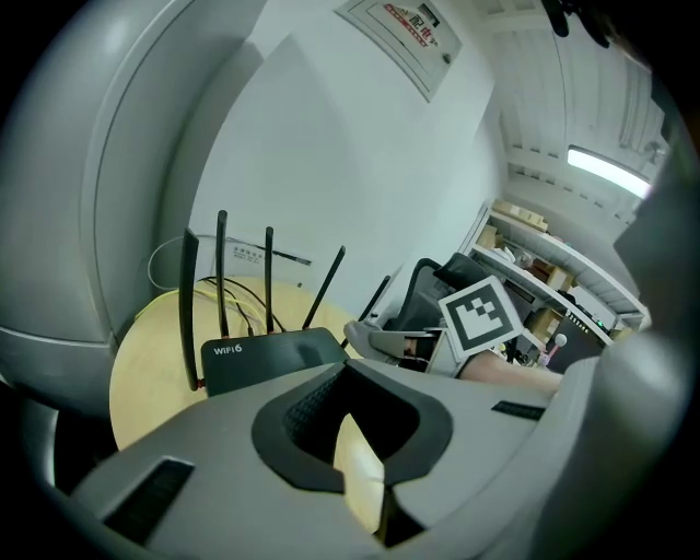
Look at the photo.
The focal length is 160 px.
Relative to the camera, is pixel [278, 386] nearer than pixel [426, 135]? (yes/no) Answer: yes
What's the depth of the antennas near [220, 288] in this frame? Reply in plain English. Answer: I'd estimate 0.179 m.
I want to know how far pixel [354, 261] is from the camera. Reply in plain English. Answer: Close to 0.698 m.
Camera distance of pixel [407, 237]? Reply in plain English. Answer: About 0.788 m from the camera.
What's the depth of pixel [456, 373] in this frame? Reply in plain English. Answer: Approximately 0.127 m.
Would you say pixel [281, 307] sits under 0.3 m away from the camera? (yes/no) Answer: no
